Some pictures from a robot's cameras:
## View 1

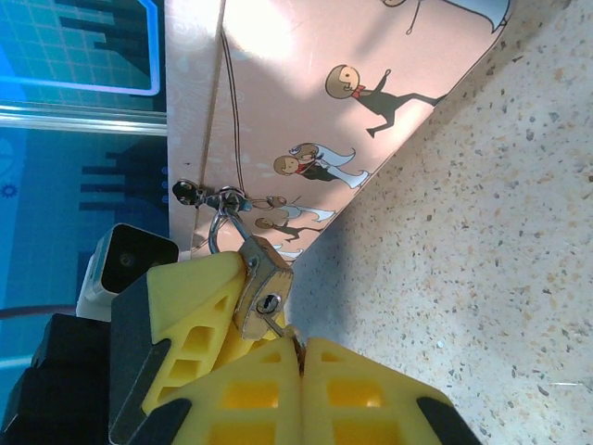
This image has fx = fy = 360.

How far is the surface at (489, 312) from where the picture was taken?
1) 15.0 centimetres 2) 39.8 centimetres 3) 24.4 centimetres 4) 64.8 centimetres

1)

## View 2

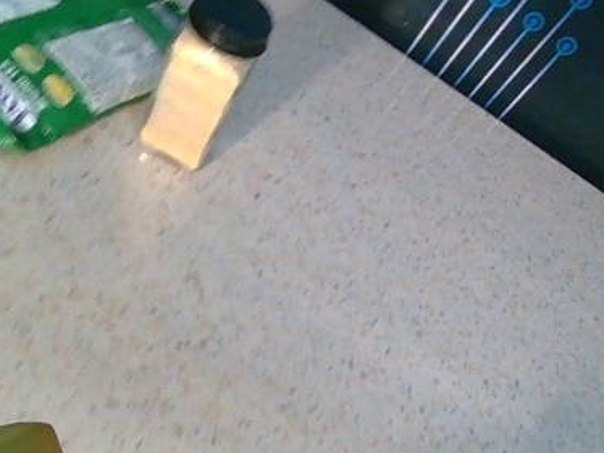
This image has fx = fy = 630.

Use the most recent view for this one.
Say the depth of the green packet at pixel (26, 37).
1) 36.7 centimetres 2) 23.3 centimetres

1)

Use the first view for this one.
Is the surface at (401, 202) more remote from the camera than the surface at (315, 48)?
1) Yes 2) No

1)

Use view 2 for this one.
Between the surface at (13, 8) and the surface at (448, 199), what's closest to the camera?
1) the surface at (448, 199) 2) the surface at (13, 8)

2)

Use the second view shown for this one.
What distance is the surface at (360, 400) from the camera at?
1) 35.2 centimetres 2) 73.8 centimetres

1)

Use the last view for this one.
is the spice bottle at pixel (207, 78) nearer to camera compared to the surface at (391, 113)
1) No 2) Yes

2)

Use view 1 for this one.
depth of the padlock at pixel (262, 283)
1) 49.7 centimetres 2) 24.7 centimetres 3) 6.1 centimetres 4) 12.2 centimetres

4)

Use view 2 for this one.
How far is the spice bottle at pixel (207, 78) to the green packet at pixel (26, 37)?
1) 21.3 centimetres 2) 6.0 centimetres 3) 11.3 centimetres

3)

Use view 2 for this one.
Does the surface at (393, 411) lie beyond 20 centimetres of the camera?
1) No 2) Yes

2)

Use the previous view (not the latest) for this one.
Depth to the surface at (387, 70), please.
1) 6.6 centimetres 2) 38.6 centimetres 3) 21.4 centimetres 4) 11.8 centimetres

4)

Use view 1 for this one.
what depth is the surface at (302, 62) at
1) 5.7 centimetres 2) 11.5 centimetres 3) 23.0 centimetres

2)

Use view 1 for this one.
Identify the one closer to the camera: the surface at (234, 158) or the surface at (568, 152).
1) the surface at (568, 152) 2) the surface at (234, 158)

1)

